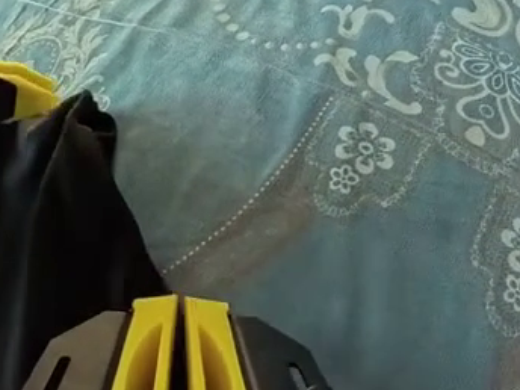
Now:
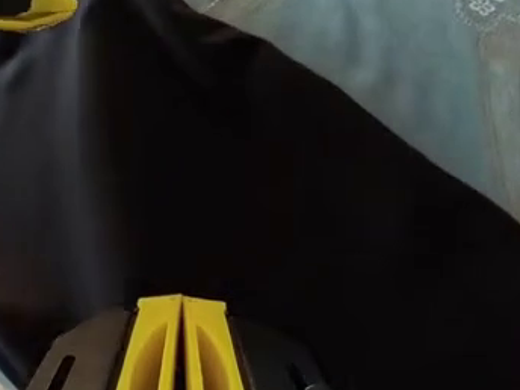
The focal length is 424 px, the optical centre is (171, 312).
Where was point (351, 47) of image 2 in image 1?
[346, 356]
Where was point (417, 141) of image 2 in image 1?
out of view
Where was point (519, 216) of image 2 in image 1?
out of view
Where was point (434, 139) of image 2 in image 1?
out of view
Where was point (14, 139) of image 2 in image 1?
out of view
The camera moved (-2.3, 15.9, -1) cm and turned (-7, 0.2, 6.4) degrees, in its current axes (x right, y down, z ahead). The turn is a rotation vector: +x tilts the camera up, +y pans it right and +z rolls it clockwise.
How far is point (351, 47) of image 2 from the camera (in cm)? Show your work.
Same point in image 1: (346, 356)
Lens distortion: too large to triangulate
Estimated depth ≈ 23.2 cm
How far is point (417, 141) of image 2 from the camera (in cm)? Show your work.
Same point in image 1: out of view, so can't triangulate
Estimated depth ≈ 21.3 cm
